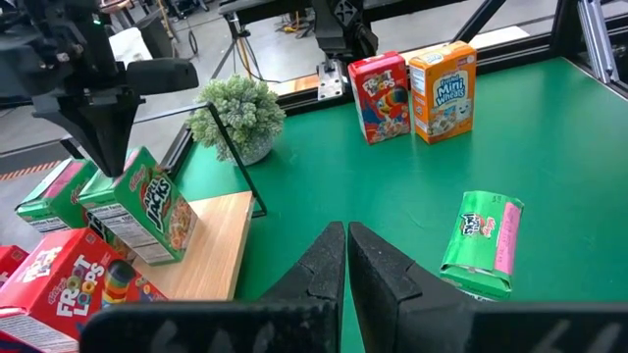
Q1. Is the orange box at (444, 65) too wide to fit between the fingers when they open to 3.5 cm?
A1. Yes

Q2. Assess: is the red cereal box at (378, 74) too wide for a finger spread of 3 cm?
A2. Yes

